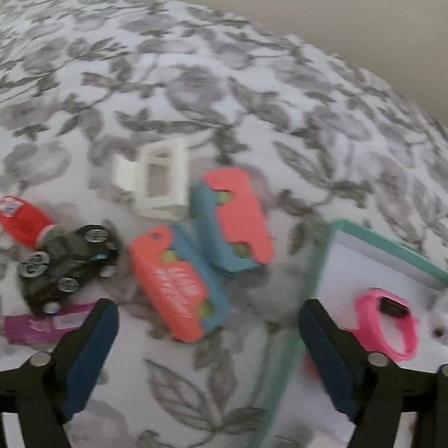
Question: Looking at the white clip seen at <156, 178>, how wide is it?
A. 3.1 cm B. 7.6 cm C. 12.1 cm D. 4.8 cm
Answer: D

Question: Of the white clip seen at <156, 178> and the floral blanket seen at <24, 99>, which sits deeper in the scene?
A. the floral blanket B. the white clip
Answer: A

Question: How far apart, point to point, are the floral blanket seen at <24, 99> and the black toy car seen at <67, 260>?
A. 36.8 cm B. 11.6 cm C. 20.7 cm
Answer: C

